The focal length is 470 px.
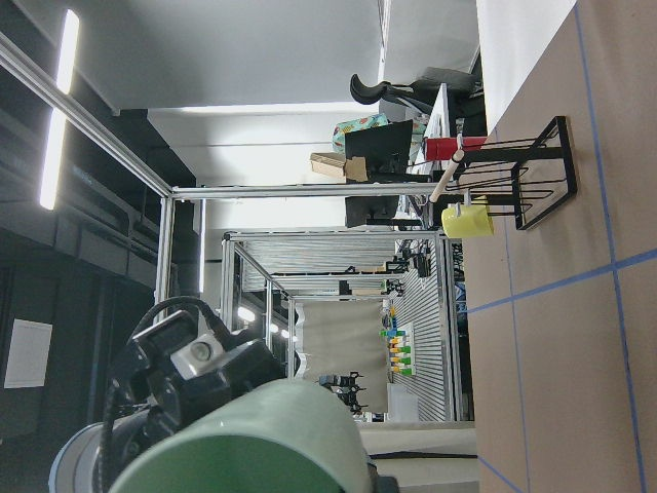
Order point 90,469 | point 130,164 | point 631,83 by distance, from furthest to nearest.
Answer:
point 130,164 > point 631,83 > point 90,469

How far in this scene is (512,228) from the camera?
1006mm

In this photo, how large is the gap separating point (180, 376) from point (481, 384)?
44.98 inches

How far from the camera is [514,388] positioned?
3.334 ft

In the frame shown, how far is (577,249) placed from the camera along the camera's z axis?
72.2cm

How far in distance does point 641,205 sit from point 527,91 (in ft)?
1.403

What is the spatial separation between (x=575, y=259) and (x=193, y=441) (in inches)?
27.25

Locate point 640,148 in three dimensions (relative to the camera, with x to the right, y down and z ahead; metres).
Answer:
(0.369, -0.114, 0.560)

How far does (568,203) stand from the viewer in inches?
29.53

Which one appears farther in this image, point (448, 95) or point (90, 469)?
point (448, 95)

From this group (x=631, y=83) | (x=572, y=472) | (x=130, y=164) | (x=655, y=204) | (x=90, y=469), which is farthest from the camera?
(x=130, y=164)

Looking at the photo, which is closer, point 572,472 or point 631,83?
point 631,83

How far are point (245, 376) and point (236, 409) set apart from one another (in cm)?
11.5

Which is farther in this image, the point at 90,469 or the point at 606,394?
the point at 606,394

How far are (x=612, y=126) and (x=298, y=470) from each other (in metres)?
0.617

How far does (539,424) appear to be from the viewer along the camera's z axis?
88.7cm

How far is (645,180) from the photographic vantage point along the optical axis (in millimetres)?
553

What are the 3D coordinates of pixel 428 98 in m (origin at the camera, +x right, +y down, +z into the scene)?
(0.556, -0.818, 2.638)

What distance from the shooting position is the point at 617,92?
603 mm

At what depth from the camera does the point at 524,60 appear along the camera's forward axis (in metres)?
1.187

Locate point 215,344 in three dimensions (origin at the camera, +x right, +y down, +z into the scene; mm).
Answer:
(-77, 68, 321)

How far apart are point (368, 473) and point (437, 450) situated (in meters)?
1.749

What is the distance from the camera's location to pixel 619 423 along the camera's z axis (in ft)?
2.024
